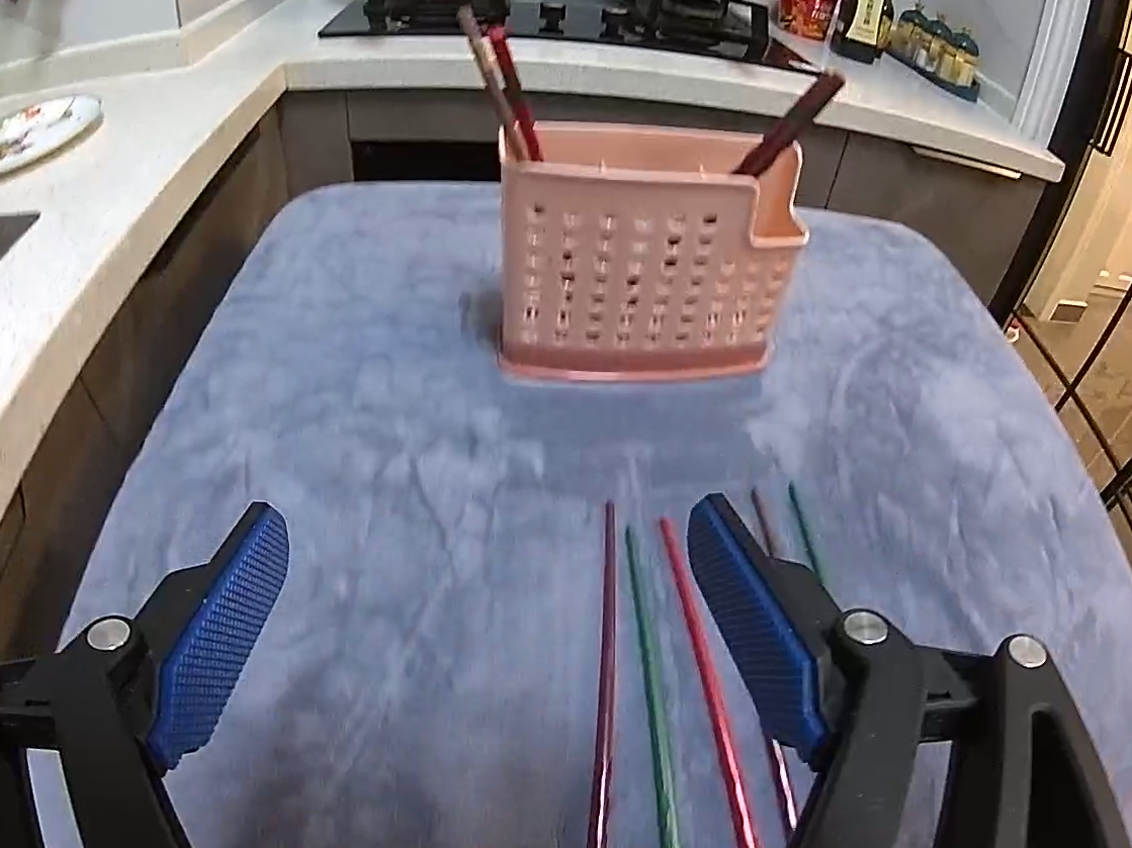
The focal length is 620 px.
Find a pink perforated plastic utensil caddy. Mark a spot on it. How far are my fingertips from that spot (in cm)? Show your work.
Where the fingertips would meet: at (481, 496), depth ≈ 13.1 cm
Pink perforated plastic utensil caddy: at (646, 265), depth ≈ 33.6 cm
Forward = object depth − fingertip depth = 33.6 − 13.1 = 20.5 cm
Right of the fingertips ≈ 9.1 cm
Down from the fingertips ≈ -7.3 cm
Straight-line distance = √(forward² + right² + down²) = √(20.5² + 9.1² + (-7.3)²) = 23.6 cm
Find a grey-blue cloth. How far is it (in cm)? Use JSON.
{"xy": [382, 812], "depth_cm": 19.9}
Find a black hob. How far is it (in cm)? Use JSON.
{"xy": [664, 18], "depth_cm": 91.1}
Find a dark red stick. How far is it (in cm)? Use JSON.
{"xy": [608, 611], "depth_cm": 27.4}
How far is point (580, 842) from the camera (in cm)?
19.0
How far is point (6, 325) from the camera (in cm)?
31.6
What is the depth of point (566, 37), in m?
0.793
